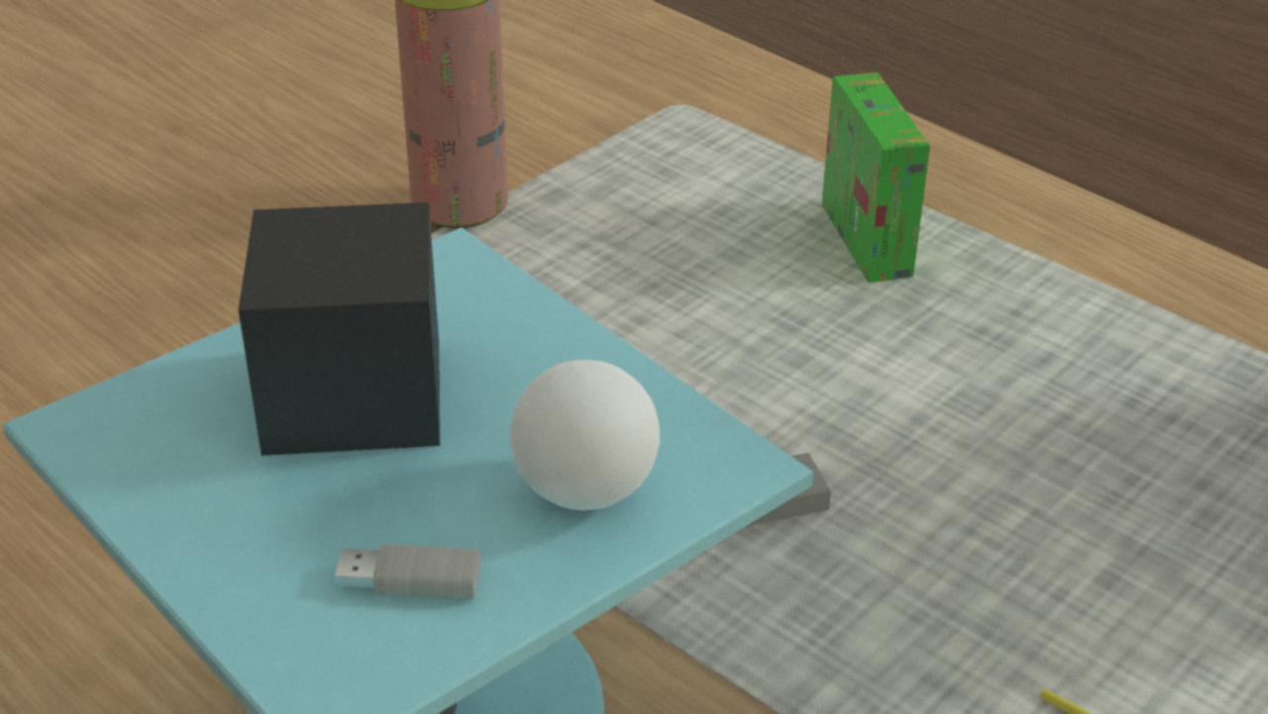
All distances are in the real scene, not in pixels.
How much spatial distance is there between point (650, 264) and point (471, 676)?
1.427 feet

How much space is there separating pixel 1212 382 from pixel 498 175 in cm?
37.8

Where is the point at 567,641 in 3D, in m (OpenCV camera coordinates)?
(-0.026, 0.111, 0.668)

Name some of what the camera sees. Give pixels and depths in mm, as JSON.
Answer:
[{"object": "cube", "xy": [342, 328], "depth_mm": 533}, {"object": "USB stick", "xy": [411, 570], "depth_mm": 506}]

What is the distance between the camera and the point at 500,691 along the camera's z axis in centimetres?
64.7

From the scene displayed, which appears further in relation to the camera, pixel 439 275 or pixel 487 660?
pixel 439 275

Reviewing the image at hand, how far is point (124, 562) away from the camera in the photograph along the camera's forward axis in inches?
20.54

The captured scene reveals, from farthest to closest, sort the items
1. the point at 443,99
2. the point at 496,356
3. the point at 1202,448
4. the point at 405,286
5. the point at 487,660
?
the point at 443,99 → the point at 1202,448 → the point at 496,356 → the point at 405,286 → the point at 487,660

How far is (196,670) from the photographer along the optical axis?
665 millimetres

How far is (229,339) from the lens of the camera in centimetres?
61.2

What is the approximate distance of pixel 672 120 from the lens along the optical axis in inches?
40.04

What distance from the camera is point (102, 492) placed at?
54.5cm

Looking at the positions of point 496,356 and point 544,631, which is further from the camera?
point 496,356

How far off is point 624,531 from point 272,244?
0.148m

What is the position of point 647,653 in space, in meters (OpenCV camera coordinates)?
(0.005, 0.117, 0.675)

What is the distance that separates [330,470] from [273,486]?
0.019 meters

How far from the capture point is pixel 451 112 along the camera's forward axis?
0.872m

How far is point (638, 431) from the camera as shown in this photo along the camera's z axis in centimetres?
51.8
